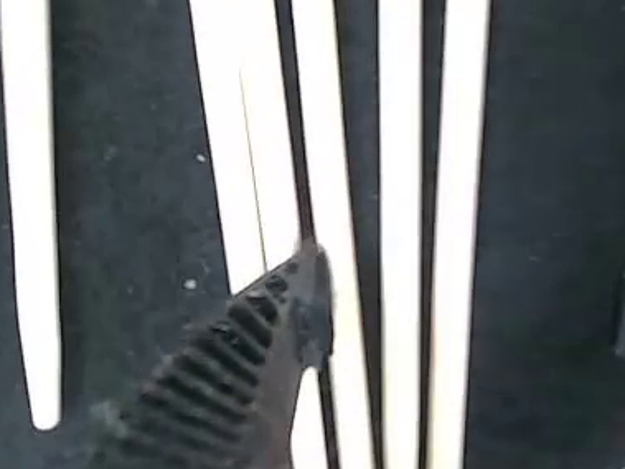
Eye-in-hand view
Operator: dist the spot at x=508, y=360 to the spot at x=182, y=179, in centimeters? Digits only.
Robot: 6.6
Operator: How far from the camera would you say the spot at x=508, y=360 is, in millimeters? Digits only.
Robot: 136
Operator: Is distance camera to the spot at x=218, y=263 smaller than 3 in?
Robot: no
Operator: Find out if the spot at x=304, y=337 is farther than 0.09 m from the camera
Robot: yes
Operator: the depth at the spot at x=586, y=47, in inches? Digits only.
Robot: 4.4
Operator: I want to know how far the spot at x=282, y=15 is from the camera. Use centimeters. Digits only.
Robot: 11.1
